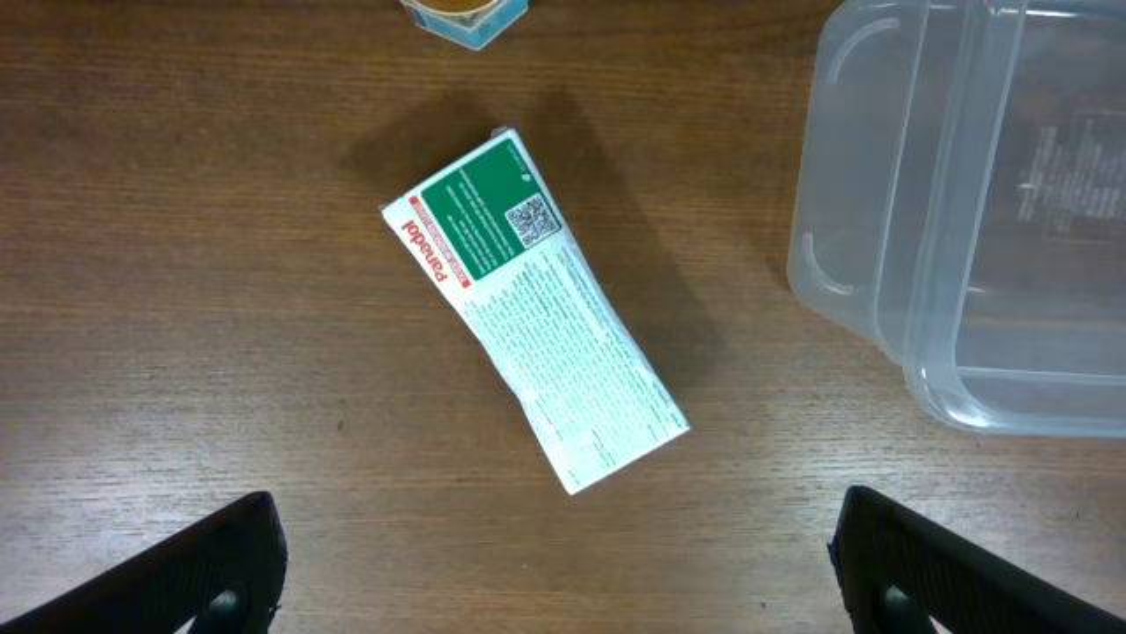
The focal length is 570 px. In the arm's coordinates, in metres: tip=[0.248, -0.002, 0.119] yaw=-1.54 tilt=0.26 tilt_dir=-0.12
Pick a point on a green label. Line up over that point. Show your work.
Green label: at (489, 208)
Going straight down, the gripper lands at: (550, 358)
Gap right in the picture ~ -0.019 m
Gap up in the picture ~ 0.050 m
Picture right, in the arm's axes = (cos(yaw), sin(yaw)) = (cos(-1.54), sin(-1.54)) = (0.031, -1.000)
Picture up, in the arm's axes = (-sin(yaw), cos(yaw)) = (1.000, 0.031)
Move = gap right * picture right + gap up * picture up = -0.019 * (0.031, -1.000) + 0.050 * (1.000, 0.031) = (0.049, 0.021) m
New position = tip + move = (0.248, -0.002) + (0.049, 0.021) = (0.297, 0.019) m
Distance to move = sqrt(0.049**2 + 0.021**2) = 0.053 m
Lined up before the move (within 0.02 m)? 0.053 >= 0.02, so no
